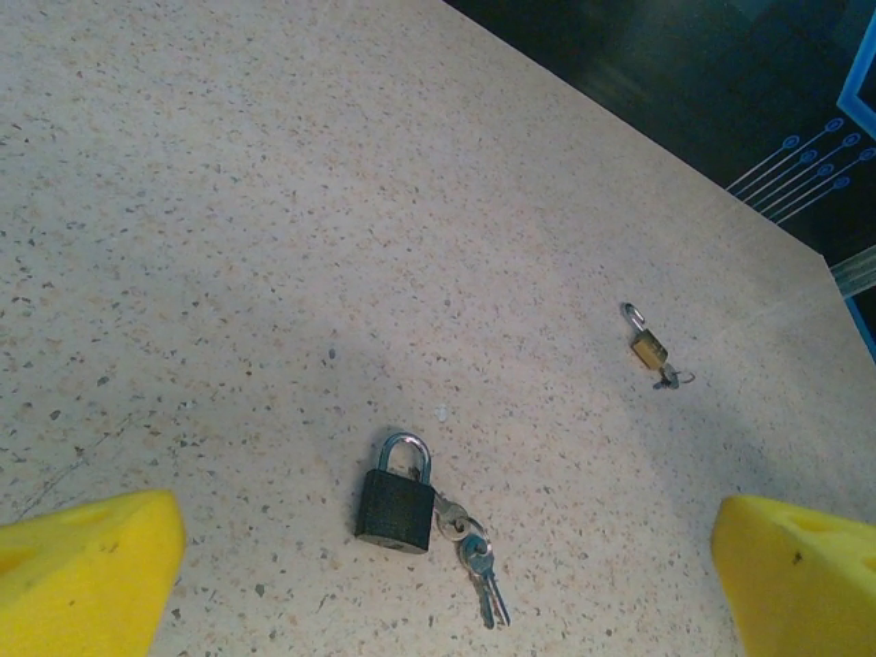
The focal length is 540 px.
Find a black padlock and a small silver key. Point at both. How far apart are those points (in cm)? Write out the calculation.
Black padlock: pixel (397, 505), depth ≈ 22.5 cm
Small silver key: pixel (475, 548), depth ≈ 24.3 cm
Difference across the image ≈ 4.3 cm
Depth difference = 24.3 - 22.5 = 1.8 cm
Total distance = sqrt(difference across the image^2 + depth difference^2) = sqrt(4.3^2 + 1.8^2) = 4.7 cm
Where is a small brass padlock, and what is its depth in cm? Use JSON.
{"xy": [646, 345], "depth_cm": 39.2}
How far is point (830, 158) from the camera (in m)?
0.638
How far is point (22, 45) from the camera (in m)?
0.246
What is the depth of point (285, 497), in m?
0.214
